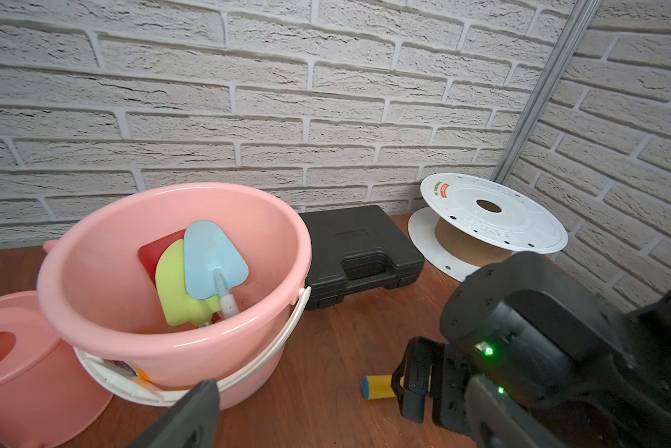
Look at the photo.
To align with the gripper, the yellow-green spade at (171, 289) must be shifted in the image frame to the right.
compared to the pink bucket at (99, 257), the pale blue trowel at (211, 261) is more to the right in this shot.
